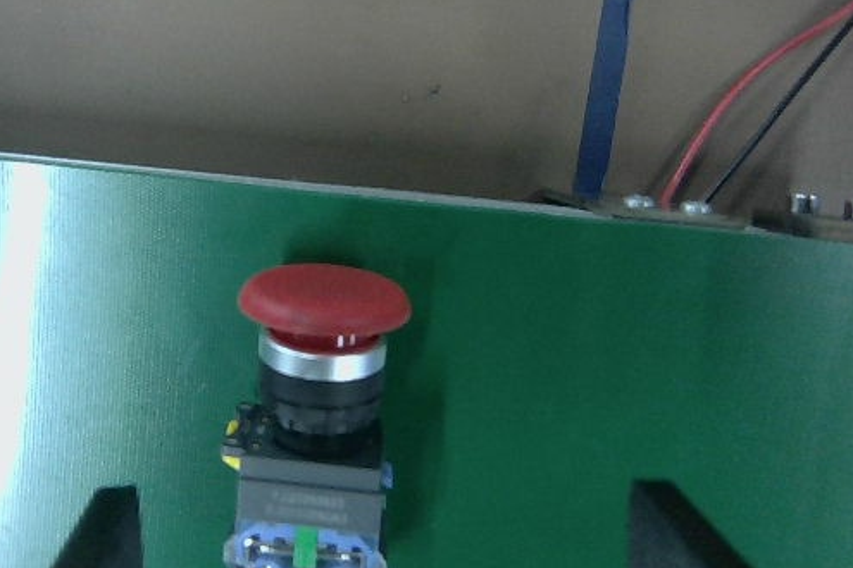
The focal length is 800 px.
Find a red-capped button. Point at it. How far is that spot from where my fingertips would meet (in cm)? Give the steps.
Where the fingertips would meet: at (379, 501), depth ≈ 16.0 cm
Red-capped button: at (307, 300), depth ≈ 18.3 cm
Ahead = object depth − fingertip depth = 18.3 − 16.0 = 2.3 cm
Right of the fingertips ≈ -1.5 cm
Down from the fingertips ≈ -3.8 cm
Straight-line distance = √(ahead² + right² + down²) = √(2.3² + (-1.5)² + (-3.8)²) = 4.7 cm
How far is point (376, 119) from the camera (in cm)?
26.8
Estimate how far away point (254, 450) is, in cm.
18.3
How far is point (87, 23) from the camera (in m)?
0.27
